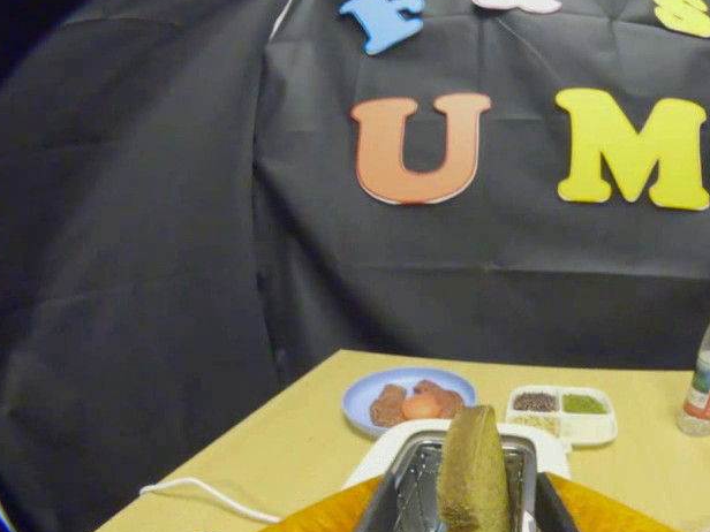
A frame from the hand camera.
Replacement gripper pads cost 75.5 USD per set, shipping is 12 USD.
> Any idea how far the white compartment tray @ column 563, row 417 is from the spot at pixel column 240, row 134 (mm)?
908 millimeters
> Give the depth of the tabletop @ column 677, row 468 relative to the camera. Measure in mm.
244 millimeters
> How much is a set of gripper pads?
75.5 USD
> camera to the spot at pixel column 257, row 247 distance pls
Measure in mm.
877 millimeters
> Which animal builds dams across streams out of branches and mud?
Beavers build dams from branches and mud.
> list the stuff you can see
Blue plate with food, compartment tray, white appliance, bread-like slice, bottle, table, white cable, colourful letters, black cloth
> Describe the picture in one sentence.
A gripper view of a light wooden table with food items and a white appliance on it, in front of a black cloth backdrop with colourful letters.
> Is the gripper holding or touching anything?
It looks to be holding an upright brown, bread-like slice over the white appliance.
